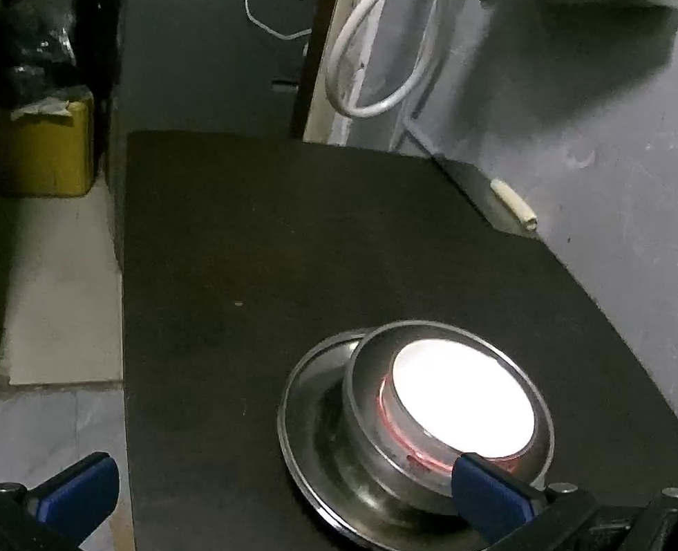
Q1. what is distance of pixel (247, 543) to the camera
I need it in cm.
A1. Roughly 23.5 cm.

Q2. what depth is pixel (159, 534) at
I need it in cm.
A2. Roughly 22.5 cm.

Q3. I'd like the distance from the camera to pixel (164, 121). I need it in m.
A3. Roughly 1.169 m.

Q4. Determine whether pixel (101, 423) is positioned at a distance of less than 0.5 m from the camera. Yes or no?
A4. No.

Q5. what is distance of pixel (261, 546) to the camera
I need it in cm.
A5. Roughly 23.6 cm.

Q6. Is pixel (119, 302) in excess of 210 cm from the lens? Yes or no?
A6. No.

